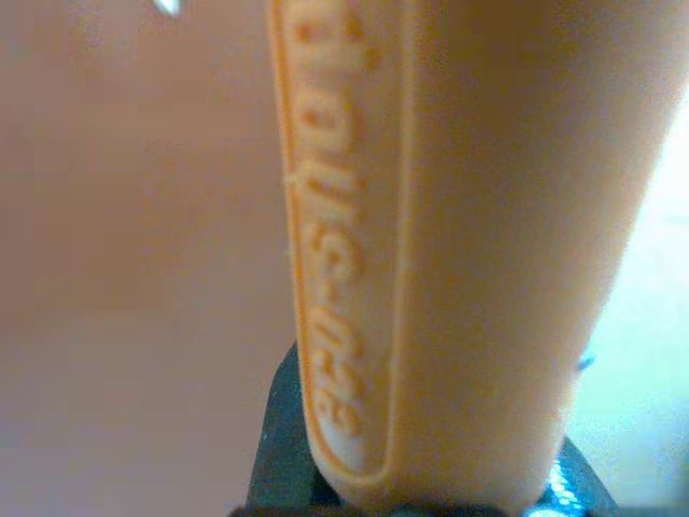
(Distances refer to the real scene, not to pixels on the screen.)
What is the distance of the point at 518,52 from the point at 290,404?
0.201 feet

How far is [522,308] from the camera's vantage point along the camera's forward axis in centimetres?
5.1

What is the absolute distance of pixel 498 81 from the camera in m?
0.042

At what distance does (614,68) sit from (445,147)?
0.060 ft

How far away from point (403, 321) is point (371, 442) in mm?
21

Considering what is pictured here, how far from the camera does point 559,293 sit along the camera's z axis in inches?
2.06

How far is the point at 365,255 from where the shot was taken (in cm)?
5.3

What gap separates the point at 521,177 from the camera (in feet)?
0.149

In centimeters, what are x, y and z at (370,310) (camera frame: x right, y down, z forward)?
(0.2, 0.6, 5.5)

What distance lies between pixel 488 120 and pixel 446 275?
1.7 centimetres

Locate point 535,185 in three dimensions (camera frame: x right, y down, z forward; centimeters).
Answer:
(1.9, -0.8, 4.6)

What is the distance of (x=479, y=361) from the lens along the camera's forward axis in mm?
53

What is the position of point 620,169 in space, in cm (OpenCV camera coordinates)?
(3.0, -1.0, 4.9)

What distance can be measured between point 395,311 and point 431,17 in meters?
0.032

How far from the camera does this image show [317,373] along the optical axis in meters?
0.066

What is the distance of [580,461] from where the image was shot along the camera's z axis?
71 millimetres

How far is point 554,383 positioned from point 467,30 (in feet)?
0.147

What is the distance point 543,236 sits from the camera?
4.8cm
